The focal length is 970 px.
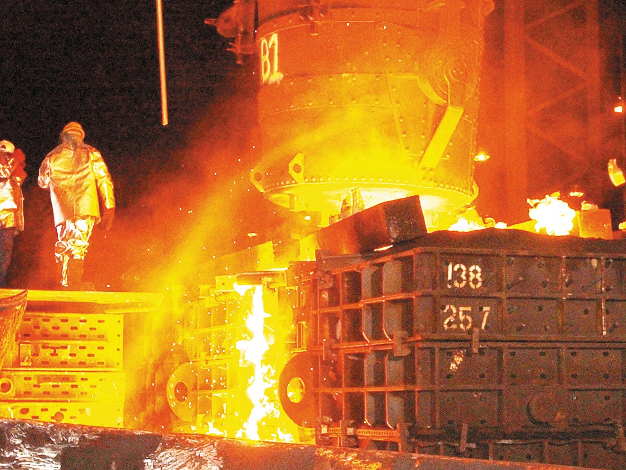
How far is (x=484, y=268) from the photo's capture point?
307 inches

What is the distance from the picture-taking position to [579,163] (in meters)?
19.9

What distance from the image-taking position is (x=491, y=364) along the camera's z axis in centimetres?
773

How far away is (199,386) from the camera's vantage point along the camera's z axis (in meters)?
13.2

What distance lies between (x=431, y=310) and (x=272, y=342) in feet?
14.2

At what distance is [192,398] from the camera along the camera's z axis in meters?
13.3

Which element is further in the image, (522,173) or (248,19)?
(522,173)

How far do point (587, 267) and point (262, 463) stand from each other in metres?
4.44

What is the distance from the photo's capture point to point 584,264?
8.08 meters

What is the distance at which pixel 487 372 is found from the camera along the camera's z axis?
771cm

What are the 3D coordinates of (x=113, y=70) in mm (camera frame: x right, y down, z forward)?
(-3994, -3295, 19911)

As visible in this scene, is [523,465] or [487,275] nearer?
[523,465]

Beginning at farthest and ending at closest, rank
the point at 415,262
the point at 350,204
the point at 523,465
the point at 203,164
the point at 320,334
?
the point at 203,164 → the point at 350,204 → the point at 320,334 → the point at 415,262 → the point at 523,465

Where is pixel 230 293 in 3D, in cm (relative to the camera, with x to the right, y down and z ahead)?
(-103, 74, 1235)

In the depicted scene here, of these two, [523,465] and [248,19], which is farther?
[248,19]

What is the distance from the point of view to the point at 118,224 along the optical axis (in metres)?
19.5

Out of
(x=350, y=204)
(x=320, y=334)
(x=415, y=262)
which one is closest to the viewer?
(x=415, y=262)

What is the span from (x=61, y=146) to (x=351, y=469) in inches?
343

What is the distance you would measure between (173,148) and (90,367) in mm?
8617

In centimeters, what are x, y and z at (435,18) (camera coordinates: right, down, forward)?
(146, -256, 1151)

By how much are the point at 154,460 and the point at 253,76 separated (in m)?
12.5

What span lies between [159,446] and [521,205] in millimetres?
14732

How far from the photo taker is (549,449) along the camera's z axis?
25.1 feet
